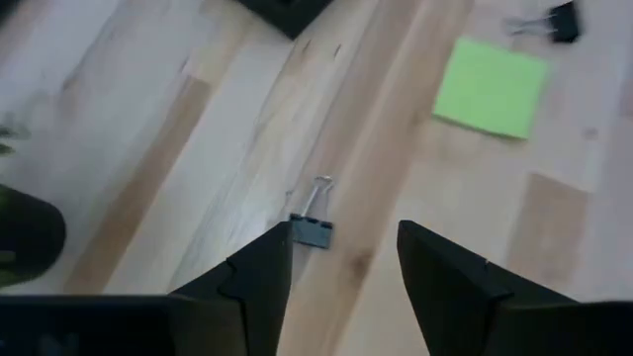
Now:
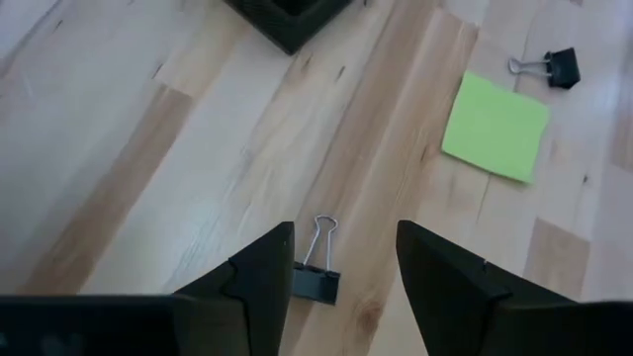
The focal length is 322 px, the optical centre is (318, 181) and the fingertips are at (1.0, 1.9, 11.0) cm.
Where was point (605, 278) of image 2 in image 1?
[604, 227]
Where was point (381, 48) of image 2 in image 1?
[375, 25]
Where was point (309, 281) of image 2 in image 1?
[307, 230]
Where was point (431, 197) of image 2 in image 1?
[423, 157]
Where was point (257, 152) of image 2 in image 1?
[264, 127]
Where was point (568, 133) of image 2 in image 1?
[569, 87]
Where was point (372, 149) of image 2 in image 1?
[366, 117]
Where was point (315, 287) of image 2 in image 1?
[312, 235]
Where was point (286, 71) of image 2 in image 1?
[288, 55]
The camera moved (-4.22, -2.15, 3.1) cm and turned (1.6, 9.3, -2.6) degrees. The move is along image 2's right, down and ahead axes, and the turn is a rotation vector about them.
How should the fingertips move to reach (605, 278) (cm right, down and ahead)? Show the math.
Match in image 1: (604, 227)
Lens distortion: small
Corrected for the turn = (604, 227) rotated by (-1.6, -9.3, 2.6) degrees = (520, 241)
Parallax in x = 520 - 605 = -85 px
Pixels from centre = 520 - 318 = 202 px
Depth = (focal length * move right - pixels from centre * move ahead) / parallax = (322 * (-4.22) - 202 * 3.1) / (-85) = (-1358.84 - 626.2) / (-85) = -1985.04 / (-85) = 23.4 cm
Right of the camera ≈ 21.2 cm
Down from the camera ≈ 7.2 cm
Offset = (right, down, depth) - fingertips = (21.2, 7.2, 23.4) - (1.0, 1.9, 11.0) = (20.2, 5.3, 12.4) cm
Would the fingertips close on that exact spot? no
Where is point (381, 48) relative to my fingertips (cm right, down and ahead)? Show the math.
Match in image 1: (375, 25)
Lens distortion: small
Corrected for the turn = (375, 25) rotated by (-1.6, -9.3, 2.6) degrees = (328, 40)
Parallax in x = 328 - 381 = -53 px
Pixels from centre = 328 - 318 = 10 px
Depth = (focal length * move right - pixels from centre * move ahead) / parallax = (322 * (-4.22) - 10 * 3.1) / (-53) = (-1358.84 - 31) / (-53) = -1389.84 / (-53) = 26.2 cm
Right of the camera = (x - centre x) * depth / focal length = (381 - 318) * 26.2 / 322 = 5.1 cm
Down from the camera = (y - centre y) * depth / focal length = (48 - 181) * 26.2 / 322 = -10.8 cm
Offset = (right, down, depth) - fingertips = (5.1, -10.8, 26.2) - (1.0, 1.9, 11.0) = (4.1, -12.7, 15.2) cm
Would the fingertips close on that exact spot? no
